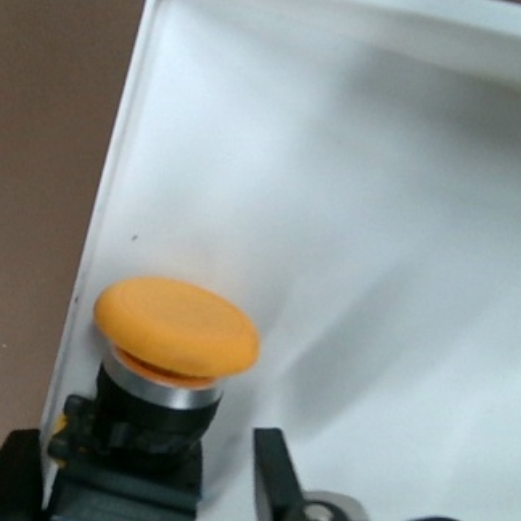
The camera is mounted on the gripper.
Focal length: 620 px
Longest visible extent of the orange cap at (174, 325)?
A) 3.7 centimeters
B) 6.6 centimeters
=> A)
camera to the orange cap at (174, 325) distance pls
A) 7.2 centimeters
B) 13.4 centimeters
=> B)
